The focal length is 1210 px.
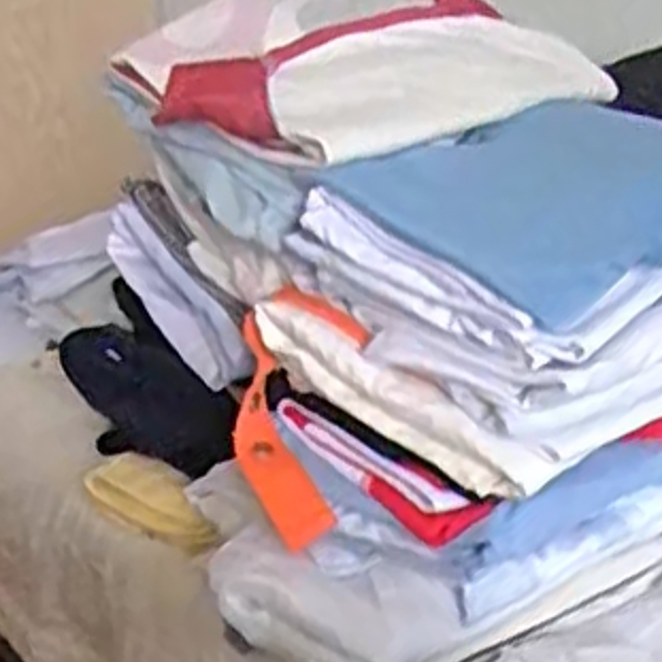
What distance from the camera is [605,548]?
2.423 ft

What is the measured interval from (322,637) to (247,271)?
0.263 metres

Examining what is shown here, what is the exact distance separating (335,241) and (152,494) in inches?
12.04

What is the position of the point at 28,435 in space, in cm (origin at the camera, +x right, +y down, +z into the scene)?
(-25.0, 8.7, 101.9)

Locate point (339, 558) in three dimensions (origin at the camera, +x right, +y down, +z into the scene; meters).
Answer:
(0.005, 0.134, 0.705)

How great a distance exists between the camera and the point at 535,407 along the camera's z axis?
62.1 cm

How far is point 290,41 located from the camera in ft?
2.610

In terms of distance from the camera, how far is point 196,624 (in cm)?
85.0

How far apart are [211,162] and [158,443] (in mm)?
289

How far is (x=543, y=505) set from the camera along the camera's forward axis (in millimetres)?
680

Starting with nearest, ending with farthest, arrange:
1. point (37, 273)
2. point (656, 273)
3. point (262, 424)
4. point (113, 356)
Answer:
point (656, 273), point (262, 424), point (113, 356), point (37, 273)

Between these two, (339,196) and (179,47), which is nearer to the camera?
(339,196)

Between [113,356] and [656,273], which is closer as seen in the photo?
[656,273]

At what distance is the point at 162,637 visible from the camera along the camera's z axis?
871 mm

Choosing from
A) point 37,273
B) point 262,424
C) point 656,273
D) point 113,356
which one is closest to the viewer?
point 656,273

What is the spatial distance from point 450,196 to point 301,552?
0.731 feet

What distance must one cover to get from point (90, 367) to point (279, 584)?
349mm

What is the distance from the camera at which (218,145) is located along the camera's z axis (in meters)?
0.760

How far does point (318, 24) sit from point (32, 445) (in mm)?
425

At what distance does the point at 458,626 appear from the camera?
68.0 centimetres

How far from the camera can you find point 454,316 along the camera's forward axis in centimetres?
63.6

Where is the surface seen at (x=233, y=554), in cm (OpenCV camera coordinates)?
(-5.7, 13.0, 70.2)

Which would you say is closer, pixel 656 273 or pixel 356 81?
pixel 656 273
